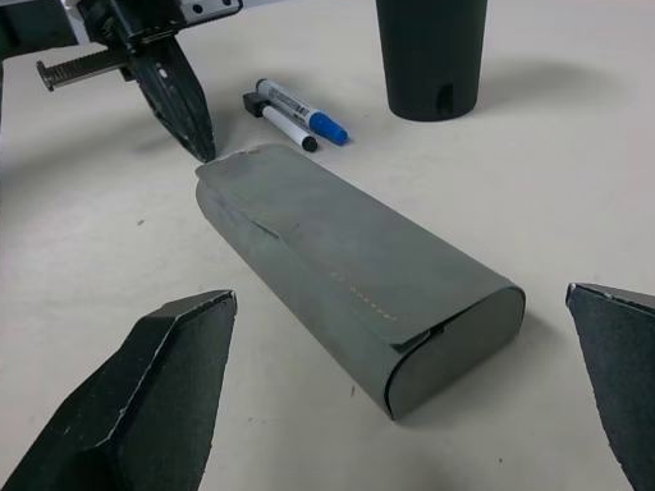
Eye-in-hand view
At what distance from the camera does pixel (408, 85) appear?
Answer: 0.296 meters
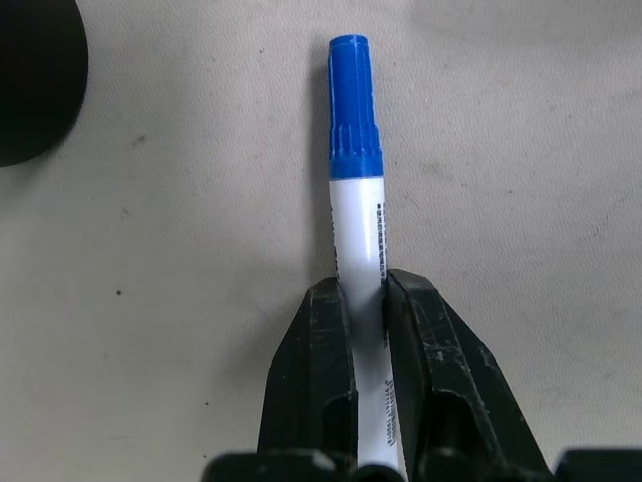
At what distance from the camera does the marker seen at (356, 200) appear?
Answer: 0.092 meters
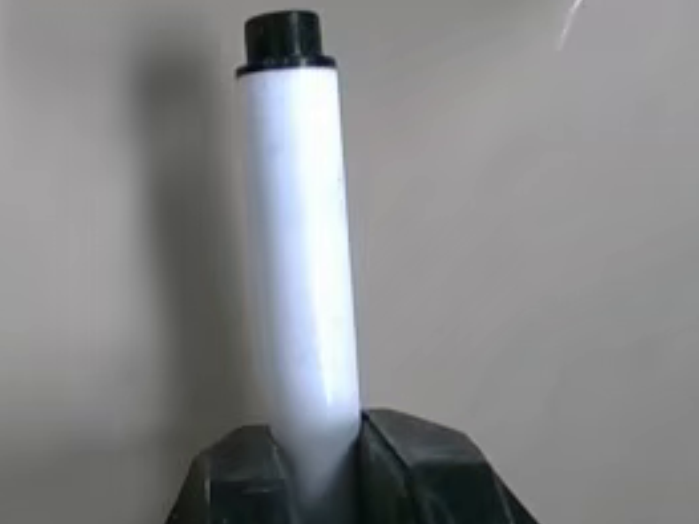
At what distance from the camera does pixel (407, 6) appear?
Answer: 0.115 meters
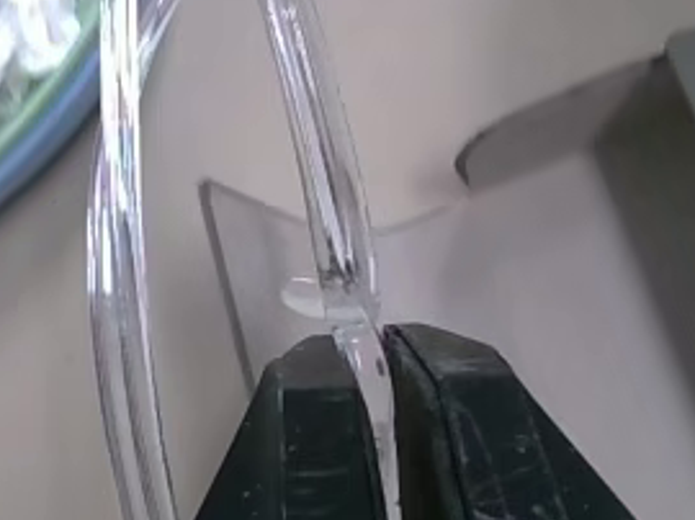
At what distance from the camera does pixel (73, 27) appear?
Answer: 0.226 meters
